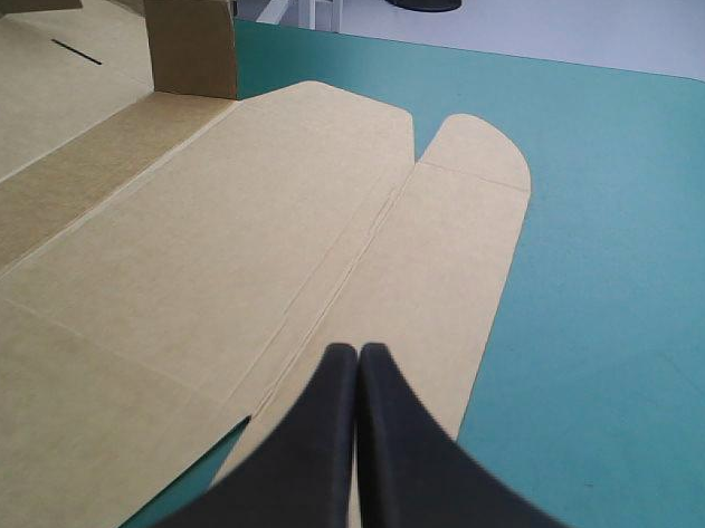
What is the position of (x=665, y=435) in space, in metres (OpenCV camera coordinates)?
(0.169, 0.093, 0.307)

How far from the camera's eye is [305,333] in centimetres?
33.7

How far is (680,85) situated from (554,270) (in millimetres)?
437

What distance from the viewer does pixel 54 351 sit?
1.027 feet

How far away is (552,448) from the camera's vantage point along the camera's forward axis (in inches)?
11.62

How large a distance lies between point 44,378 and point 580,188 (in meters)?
0.43

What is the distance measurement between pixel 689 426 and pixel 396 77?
45.7 cm

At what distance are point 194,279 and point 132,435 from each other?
111 mm

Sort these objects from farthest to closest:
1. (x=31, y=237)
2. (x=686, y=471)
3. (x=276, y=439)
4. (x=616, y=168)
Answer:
(x=616, y=168)
(x=31, y=237)
(x=686, y=471)
(x=276, y=439)

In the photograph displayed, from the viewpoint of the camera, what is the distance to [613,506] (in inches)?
10.84

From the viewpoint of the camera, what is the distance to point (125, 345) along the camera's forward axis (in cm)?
31.9

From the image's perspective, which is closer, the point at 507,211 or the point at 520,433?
the point at 520,433

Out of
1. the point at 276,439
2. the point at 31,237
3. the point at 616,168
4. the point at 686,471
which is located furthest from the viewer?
the point at 616,168

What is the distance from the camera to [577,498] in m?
0.28

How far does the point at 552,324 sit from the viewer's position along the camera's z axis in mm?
360

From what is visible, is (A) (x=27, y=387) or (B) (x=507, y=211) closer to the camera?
(A) (x=27, y=387)

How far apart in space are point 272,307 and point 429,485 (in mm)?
284

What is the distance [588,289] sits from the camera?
38.7 cm

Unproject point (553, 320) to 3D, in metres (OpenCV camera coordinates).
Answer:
(0.131, 0.037, 0.363)

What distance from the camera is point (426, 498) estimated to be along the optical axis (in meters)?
0.07

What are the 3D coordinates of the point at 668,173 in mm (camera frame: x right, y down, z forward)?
(292, -84, 512)

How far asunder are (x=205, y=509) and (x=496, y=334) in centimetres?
30.6
